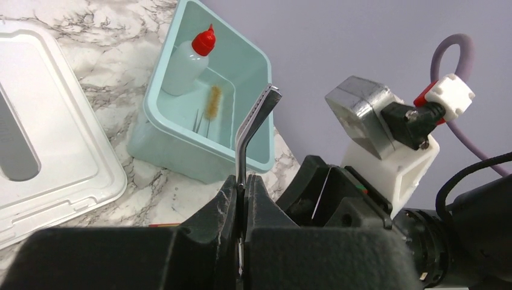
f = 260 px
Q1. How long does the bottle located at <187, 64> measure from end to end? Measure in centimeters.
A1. roughly 15.2 cm

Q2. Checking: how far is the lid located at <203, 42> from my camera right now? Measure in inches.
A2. roughly 17.3 in

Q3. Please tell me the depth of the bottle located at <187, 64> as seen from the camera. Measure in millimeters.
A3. roughly 462 mm

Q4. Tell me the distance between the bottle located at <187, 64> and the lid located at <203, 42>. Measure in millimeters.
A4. roughly 51 mm

